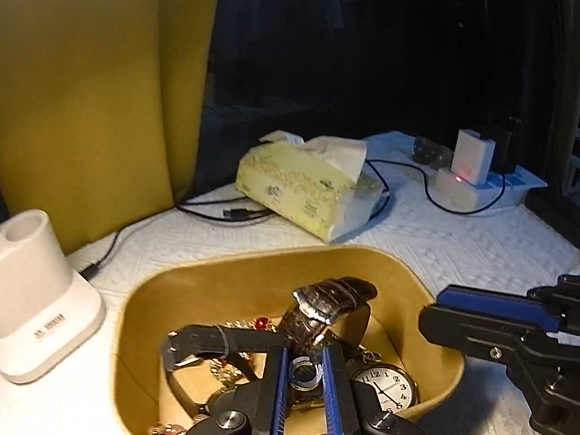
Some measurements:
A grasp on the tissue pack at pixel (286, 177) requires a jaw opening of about 8.7 cm.
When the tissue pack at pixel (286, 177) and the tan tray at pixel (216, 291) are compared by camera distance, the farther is the tissue pack.
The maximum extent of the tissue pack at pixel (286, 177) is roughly 12.6 cm.
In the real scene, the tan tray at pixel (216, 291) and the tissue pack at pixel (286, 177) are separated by 13.5 cm, point to point.
